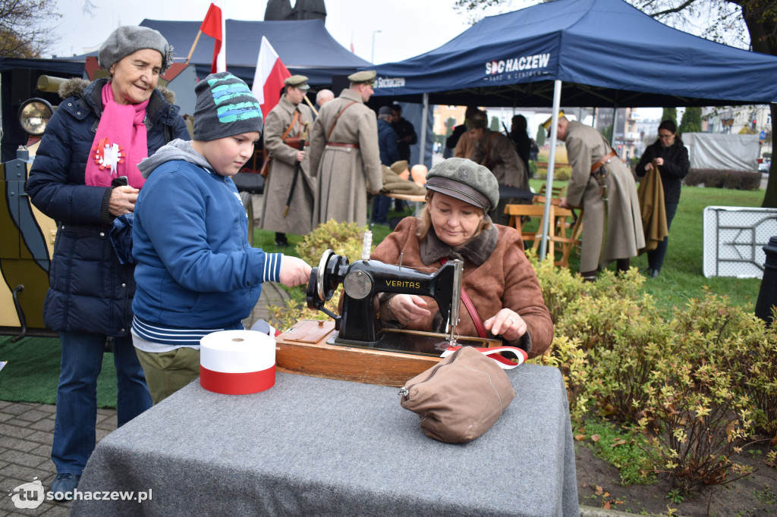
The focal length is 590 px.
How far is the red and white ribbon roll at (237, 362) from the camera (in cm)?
156.7
